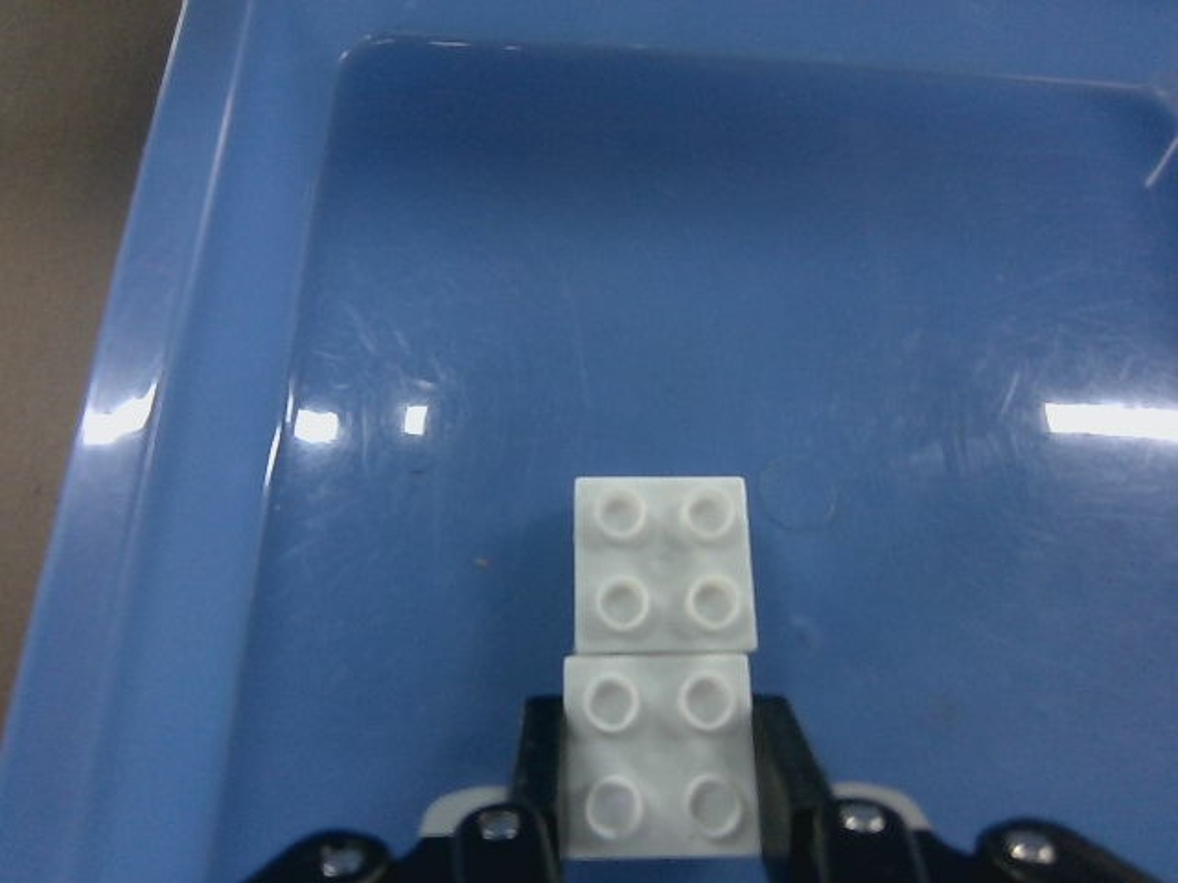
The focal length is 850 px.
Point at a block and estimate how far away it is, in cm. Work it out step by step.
Pixel: (665, 569)
Endpoints: (575, 564), (750, 564)
Size in pixels = 750 - 575 = 175 px
True size ≈ 3.1 cm
Distance from the camera = focal length × true size / size in pixels = 850 × 3.1 / 175 = 15.1 cm
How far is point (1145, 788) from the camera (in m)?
0.160
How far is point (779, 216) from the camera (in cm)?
20.0
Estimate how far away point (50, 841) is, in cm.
12.5
